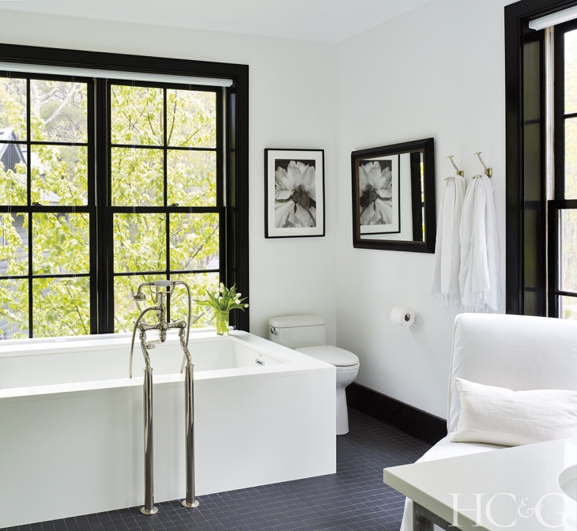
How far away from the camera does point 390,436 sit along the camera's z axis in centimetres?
377

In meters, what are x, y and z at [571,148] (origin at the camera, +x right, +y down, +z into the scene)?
(1.33, -0.55, 2.96)

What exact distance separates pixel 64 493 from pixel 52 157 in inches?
82.0

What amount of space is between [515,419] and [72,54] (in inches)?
125

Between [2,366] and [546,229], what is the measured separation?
2.97m

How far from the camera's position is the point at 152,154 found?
162 inches

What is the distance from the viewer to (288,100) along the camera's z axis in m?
4.34

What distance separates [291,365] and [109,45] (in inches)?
89.7

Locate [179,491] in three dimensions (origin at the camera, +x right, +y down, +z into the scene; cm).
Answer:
(-50, 105, 290)

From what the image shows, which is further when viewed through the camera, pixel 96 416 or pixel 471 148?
pixel 471 148

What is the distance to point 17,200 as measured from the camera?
3818 mm

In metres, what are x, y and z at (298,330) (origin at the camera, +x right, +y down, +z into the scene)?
(0.07, 0.44, 4.22)

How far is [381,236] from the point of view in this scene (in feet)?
13.2

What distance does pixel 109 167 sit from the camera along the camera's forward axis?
4008 mm

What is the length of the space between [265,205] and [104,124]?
1162 mm

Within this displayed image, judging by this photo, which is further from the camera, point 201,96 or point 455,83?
point 201,96

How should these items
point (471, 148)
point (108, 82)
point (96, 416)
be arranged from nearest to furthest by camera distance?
point (96, 416)
point (471, 148)
point (108, 82)

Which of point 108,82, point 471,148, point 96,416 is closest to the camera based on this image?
point 96,416

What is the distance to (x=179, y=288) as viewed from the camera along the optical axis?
167 inches

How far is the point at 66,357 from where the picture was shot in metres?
3.61

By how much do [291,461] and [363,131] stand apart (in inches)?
87.5

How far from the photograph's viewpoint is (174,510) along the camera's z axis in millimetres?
2770

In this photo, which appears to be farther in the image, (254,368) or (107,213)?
(107,213)
